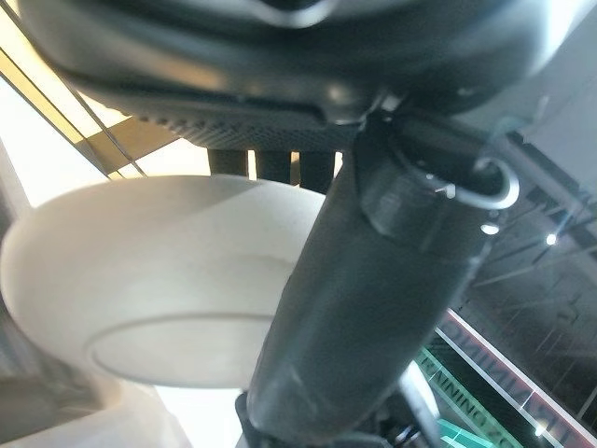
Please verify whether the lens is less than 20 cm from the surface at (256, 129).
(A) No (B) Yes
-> (B)
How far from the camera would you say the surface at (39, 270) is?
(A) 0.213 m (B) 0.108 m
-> (B)
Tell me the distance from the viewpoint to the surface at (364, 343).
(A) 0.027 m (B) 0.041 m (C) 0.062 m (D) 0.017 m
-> (C)
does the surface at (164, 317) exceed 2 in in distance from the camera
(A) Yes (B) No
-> (A)
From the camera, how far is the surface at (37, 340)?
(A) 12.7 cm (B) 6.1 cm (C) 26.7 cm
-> (A)
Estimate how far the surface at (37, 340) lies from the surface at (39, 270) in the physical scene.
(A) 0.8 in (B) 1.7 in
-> (B)
